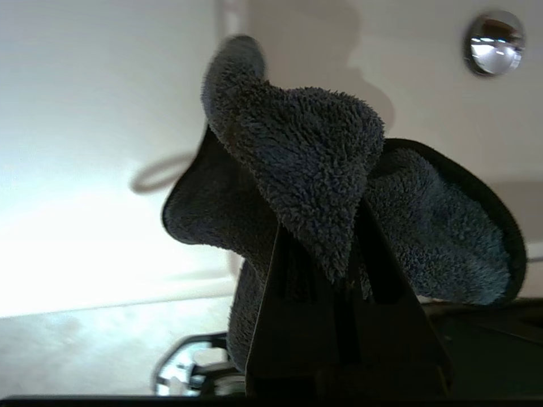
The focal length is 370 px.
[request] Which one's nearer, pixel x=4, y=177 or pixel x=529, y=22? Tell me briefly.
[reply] Pixel x=4, y=177, I think.
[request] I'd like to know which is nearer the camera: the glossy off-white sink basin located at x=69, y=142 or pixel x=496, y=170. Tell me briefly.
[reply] The glossy off-white sink basin located at x=69, y=142, I think.
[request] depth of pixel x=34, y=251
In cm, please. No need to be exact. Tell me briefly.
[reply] Estimated at 31 cm.
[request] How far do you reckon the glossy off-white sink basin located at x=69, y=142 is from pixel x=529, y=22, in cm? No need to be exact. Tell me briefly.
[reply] Looks like 49 cm.
